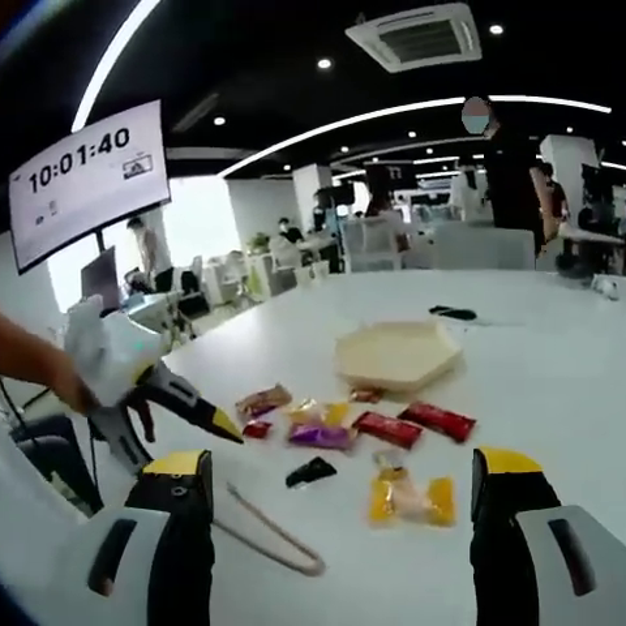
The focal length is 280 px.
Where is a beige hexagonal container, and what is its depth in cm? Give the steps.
Location: (387, 355)
Edge pixels: (335, 358), (458, 355)
Size in pixels = √((458 - 335)² + (358 - 355)²) = 123 px
Physical size ≈ 20.2 cm
Depth = focal length × physical size / size in pixels = 280 × 20.2 / 123 = 46.0 cm
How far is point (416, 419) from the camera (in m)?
0.314
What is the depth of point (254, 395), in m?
0.388
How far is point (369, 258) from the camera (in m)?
2.344
